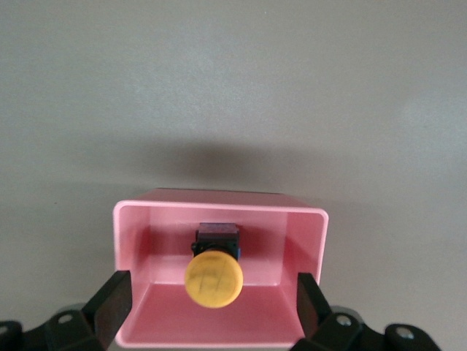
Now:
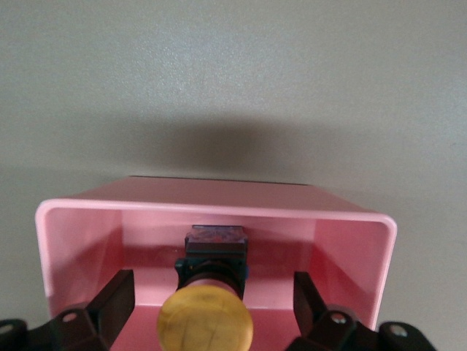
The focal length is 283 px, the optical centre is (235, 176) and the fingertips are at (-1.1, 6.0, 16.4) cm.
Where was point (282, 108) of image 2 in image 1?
[262, 135]
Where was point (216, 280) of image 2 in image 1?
[219, 251]
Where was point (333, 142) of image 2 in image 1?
[298, 162]
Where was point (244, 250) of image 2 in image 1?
[237, 237]
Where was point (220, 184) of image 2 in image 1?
[220, 193]
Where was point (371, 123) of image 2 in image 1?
[322, 148]
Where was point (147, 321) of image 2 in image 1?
[168, 295]
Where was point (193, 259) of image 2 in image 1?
[203, 242]
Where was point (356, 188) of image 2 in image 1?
[314, 195]
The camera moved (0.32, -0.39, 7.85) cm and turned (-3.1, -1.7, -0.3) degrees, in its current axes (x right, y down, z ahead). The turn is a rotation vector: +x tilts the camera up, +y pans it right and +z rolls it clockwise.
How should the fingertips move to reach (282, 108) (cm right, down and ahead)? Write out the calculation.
Match in image 1: (262, 135)
Lens distortion: small
Without the rotation = (262, 135) rotated by (3.1, 1.7, 0.3) degrees = (271, 119)
Disparity in x = 271 - 282 = -11 px
Pixels from centre = 271 - 235 = 36 px
Depth = (focal length * move right - pixels from centre * move ahead) / disparity = (283 * 0.32 - 36 * 7.85) / (-11) = (90.56 - 282.6) / (-11) = -192.04 / (-11) = 17.5 cm
Right of the camera = (x - centre x) * depth / focal length = (282 - 235) * 17.5 / 283 = 2.9 cm
Down from the camera = (y - centre y) * depth / focal length = (108 - 176) * 17.5 / 283 = -4.2 cm
Offset = (right, down, depth) - fingertips = (2.9, -4.2, 17.5) - (-1.1, 6.0, 16.4) = (4.0, -10.2, 1.1) cm
If I closed now, would that point be between the fingertips? no
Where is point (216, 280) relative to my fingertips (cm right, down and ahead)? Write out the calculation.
Match in image 1: (219, 251)
Lens distortion: small
Without the rotation = (219, 251) rotated by (3.1, 1.7, 0.3) degrees = (227, 235)
Disparity in y = 235 - 280 = -45 px
Pixels from centre = 235 - 176 = 59 px
Depth = (focal length * move down - pixels from centre * move ahead) / disparity = (283 * (-0.39) - 59 * 7.85) / (-45) = (-110.37 - 463.15) / (-45) = -573.52 / (-45) = 12.7 cm
Right of the camera = (x - centre x) * depth / focal length = (216 - 235) * 12.7 / 283 = -0.9 cm
Down from the camera = (y - centre y) * depth / focal length = (280 - 176) * 12.7 / 283 = 4.7 cm
Offset = (right, down, depth) - fingertips = (-0.9, 4.7, 12.7) - (-1.1, 6.0, 16.4) = (0.2, -1.3, -3.7) cm
If I closed now, would that point be between the fingertips? maybe
